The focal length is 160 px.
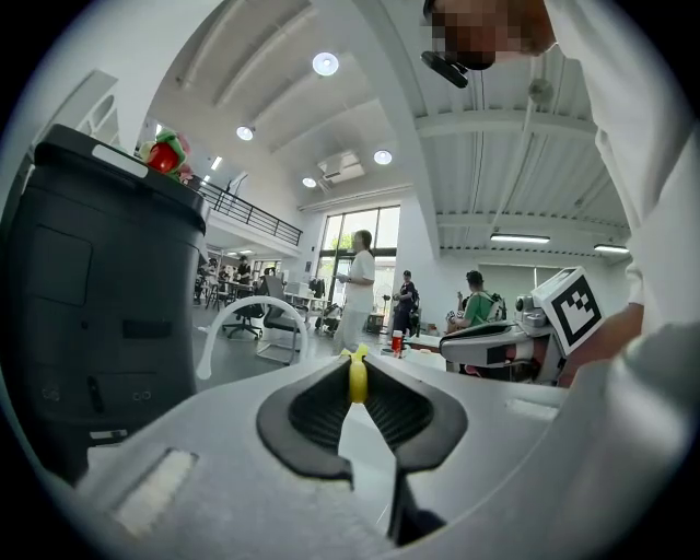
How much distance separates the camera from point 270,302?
0.314 m

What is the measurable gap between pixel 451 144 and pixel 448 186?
76.5cm

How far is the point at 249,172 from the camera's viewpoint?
14.917ft

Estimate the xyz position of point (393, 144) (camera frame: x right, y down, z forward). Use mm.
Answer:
(1112, -3725, 3897)

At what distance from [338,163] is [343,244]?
277.9 centimetres

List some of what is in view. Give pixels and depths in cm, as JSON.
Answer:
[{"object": "yellow handle", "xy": [358, 378], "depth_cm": 9.4}]

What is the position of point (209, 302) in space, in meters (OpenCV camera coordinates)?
(-3.817, 0.674, 3.579)

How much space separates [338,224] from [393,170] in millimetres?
2833

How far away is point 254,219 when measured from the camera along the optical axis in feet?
16.595

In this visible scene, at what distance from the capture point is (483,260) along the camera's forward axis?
12.728ft

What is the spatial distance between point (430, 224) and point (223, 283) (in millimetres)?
5130

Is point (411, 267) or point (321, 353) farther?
point (411, 267)

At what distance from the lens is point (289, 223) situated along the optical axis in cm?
632.2

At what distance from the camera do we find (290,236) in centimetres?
643.0

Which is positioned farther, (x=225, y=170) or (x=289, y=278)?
(x=289, y=278)

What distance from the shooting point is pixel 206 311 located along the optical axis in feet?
9.412

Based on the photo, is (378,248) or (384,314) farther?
(378,248)

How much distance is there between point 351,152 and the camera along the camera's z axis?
4.310 m
